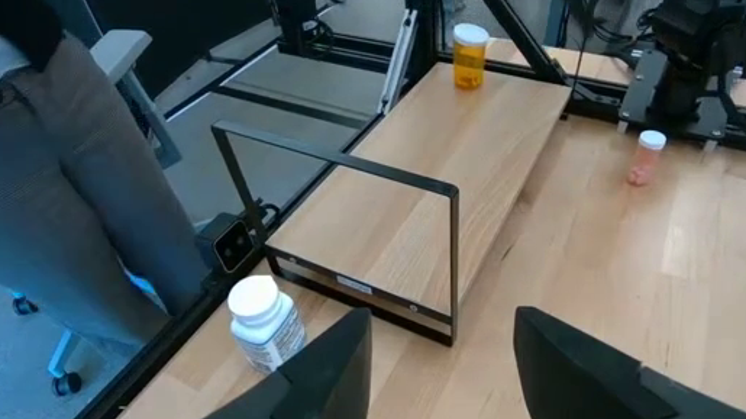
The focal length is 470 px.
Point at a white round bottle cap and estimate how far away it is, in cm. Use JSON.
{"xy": [255, 290], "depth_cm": 36.9}
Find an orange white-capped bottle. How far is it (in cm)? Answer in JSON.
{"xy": [651, 142], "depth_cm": 51.0}
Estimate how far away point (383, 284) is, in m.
0.417
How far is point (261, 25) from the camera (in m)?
3.157
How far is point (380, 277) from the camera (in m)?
0.422
